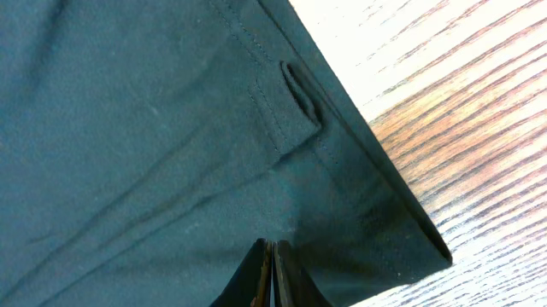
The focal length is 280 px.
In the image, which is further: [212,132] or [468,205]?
[212,132]

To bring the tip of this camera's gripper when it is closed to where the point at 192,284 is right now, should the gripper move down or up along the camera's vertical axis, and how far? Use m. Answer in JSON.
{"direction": "down", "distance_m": 0.044}

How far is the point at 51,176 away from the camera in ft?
0.63

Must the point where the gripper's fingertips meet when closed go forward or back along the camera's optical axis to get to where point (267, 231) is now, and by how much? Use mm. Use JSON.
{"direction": "forward", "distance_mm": 52}

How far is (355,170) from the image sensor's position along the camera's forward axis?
130mm

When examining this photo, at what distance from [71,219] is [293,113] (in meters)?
0.17

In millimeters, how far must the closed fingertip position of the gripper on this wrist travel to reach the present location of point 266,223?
51

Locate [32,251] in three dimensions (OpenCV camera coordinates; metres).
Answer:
(-0.179, 0.075, 0.207)

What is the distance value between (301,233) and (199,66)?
0.336ft

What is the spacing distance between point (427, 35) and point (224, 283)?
0.531 ft

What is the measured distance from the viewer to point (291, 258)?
76 millimetres

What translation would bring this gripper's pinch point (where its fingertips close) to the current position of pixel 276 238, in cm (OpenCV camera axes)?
(0.3, 1.0, 5.1)

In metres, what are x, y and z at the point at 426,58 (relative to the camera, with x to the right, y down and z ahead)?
(0.066, -0.040, 0.117)

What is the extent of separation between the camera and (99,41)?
16.5cm

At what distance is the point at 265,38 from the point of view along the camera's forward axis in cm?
13.6

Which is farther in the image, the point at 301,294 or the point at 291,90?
the point at 291,90

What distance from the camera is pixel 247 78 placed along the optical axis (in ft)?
0.46

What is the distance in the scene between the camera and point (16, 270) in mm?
215

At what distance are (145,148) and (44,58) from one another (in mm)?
94

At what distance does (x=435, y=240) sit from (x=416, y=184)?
0.03 metres

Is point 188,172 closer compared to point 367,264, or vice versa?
point 367,264

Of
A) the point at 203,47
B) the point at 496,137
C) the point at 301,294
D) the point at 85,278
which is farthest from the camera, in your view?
the point at 85,278

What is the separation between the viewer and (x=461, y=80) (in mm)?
114

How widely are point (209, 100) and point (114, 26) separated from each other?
7.5 centimetres

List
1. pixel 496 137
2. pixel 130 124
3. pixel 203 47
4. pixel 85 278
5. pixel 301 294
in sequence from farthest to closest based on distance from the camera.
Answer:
pixel 85 278
pixel 130 124
pixel 203 47
pixel 496 137
pixel 301 294

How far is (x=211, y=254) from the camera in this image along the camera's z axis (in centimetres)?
15.9

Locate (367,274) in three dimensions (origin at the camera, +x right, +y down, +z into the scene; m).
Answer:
(0.046, 0.059, 0.133)
